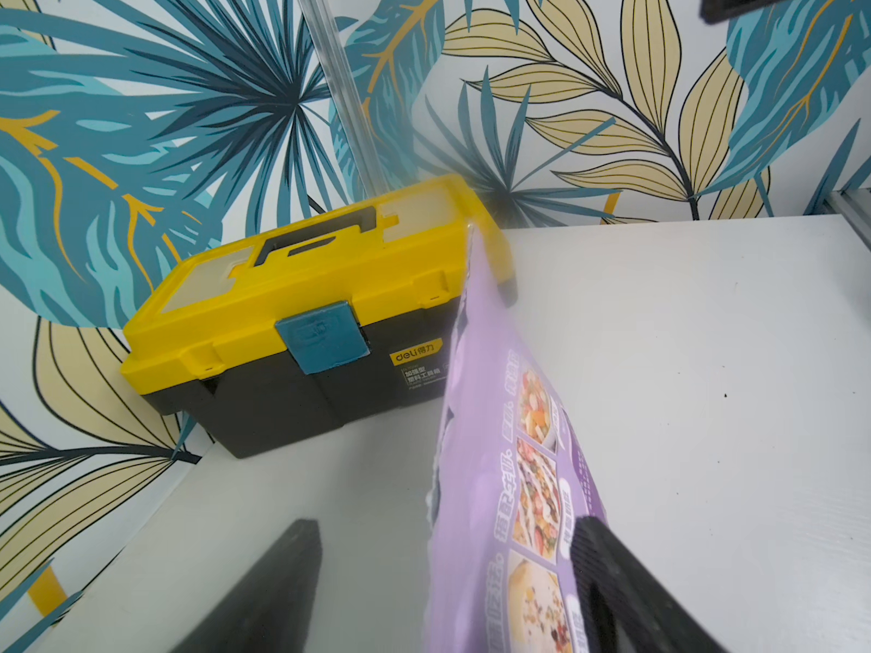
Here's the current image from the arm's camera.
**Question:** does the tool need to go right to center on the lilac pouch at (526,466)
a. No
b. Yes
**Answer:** b

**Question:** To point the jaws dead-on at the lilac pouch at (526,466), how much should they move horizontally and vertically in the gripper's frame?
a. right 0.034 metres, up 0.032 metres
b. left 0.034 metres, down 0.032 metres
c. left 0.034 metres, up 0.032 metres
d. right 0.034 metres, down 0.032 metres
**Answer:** d

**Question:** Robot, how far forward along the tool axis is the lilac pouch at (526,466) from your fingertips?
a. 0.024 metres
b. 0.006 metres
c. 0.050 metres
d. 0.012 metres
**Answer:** c

